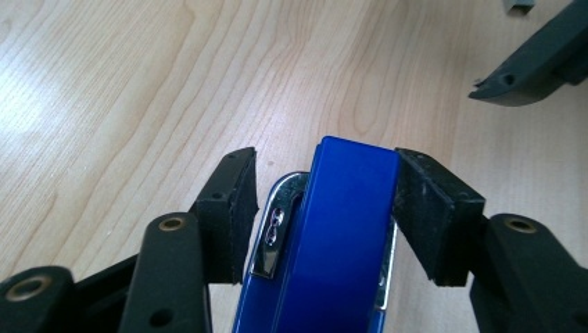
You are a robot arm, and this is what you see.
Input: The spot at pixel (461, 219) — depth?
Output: 0.066 m
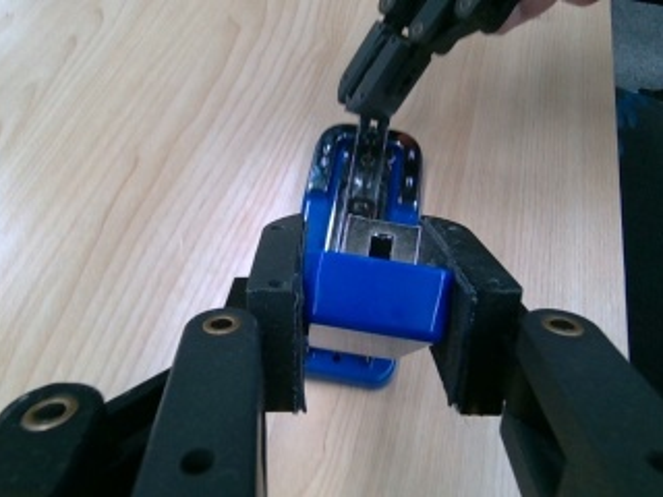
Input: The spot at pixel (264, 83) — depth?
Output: 0.278 m
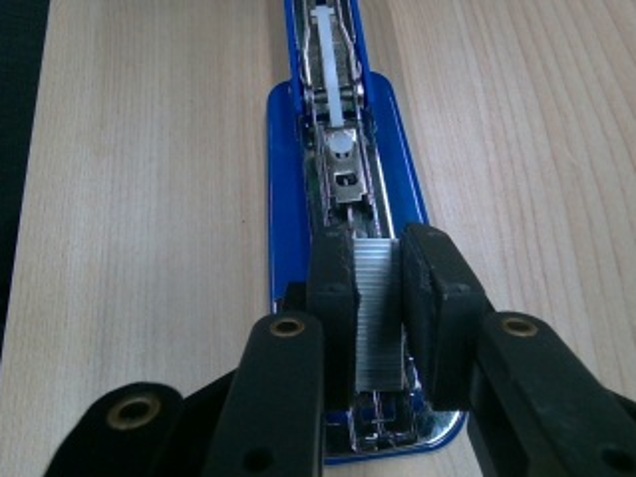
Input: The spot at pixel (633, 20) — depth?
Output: 0.177 m
